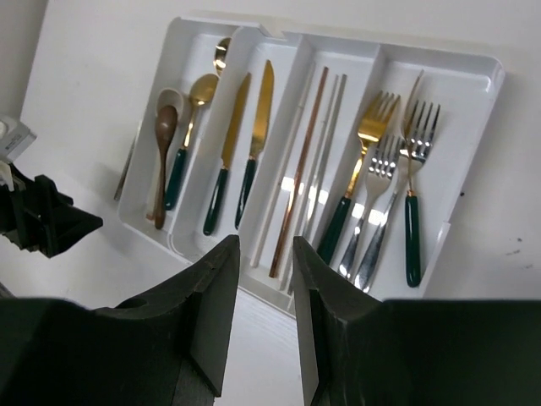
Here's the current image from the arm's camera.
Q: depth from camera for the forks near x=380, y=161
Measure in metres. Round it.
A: 0.31 m
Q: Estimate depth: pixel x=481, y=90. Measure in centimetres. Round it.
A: 28 cm
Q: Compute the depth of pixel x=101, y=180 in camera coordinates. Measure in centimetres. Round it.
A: 51 cm
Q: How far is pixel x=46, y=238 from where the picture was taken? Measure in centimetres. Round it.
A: 38 cm
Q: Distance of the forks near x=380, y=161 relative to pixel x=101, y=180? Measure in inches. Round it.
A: 17 in
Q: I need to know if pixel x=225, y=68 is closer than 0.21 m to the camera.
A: no
